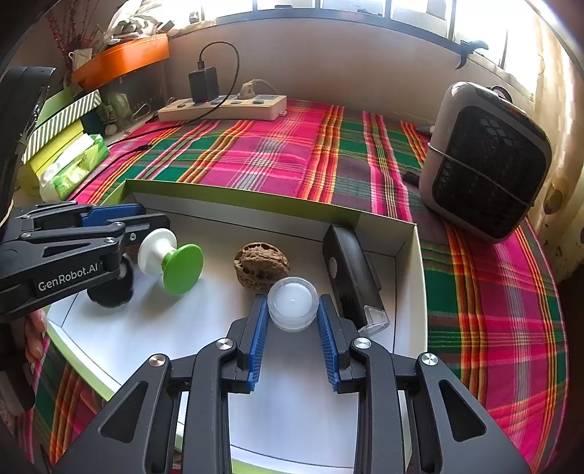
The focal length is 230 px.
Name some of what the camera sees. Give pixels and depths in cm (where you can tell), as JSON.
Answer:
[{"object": "little clear jar", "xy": [292, 307]}, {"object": "white box", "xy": [409, 237], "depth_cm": 12.9}, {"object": "bumpy walnut", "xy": [261, 269], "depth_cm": 11.8}]

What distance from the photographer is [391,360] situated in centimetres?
6.5

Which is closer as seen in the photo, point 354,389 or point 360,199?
point 354,389

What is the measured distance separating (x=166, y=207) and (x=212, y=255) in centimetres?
6.9

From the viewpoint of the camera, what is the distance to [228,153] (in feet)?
0.789

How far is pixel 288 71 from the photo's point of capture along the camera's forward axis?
1.201 feet

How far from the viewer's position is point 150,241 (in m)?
0.118

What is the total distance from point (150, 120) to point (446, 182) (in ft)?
1.798

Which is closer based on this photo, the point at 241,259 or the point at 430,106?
the point at 241,259

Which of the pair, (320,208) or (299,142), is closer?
(320,208)

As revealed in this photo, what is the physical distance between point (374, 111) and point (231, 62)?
1.089ft

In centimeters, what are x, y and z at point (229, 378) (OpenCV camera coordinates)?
(-2.0, 4.4, 6.3)

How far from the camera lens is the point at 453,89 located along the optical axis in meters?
0.112

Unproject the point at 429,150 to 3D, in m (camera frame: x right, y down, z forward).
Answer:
(0.122, -0.082, 0.157)

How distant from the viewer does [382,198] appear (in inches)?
7.71

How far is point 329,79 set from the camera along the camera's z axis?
1.184 feet

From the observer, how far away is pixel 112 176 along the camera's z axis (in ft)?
0.746

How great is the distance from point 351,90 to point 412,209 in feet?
1.080
